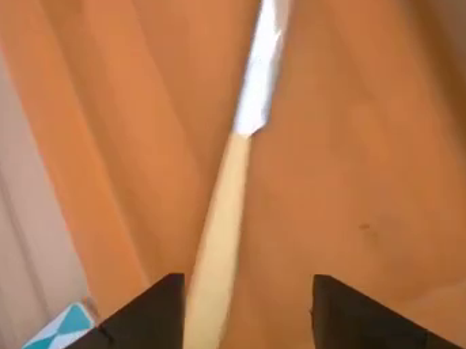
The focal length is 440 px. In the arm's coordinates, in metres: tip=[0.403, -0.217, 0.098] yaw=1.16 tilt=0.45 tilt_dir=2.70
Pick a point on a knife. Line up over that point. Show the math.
Knife: at (228, 228)
Where the gripper would land: (233, 276)
Error right in the picture ≈ -0.002 m
Error up in the picture ≈ 0.022 m
Picture right, in the arm's axes = (cos(yaw), sin(yaw)) = (cos(1.16), sin(1.16)) = (0.399, 0.917)
Picture up, in the arm's axes = (-sin(yaw), cos(yaw)) = (-0.917, 0.399)
Move = error right · picture right + error up · picture up = -0.002 · (0.399, 0.917) + 0.022 · (-0.917, 0.399) = (-0.021, 0.007) m
New position = tip + move = (0.403, -0.217) + (-0.021, 0.007) = (0.382, -0.210) m
Distance to move = √((-0.021)² + 0.007²) = 0.022 m
Lined up before moving (within 0.02 m)? 0.022 ≥ 0.02, so no
